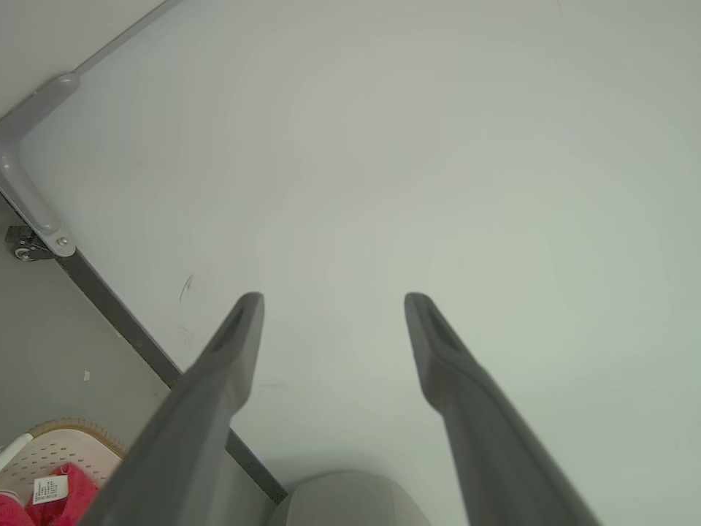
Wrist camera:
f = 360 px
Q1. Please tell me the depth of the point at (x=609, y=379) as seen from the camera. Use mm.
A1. Approx. 676 millimeters

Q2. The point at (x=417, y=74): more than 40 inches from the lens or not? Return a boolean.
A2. False

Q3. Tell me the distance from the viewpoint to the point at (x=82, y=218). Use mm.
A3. Approx. 556 millimeters

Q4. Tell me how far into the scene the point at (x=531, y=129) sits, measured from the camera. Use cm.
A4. Approx. 52.7 centimeters

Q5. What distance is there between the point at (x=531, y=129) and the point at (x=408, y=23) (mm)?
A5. Approx. 230 millimeters

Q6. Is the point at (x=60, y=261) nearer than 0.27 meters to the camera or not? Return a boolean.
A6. False

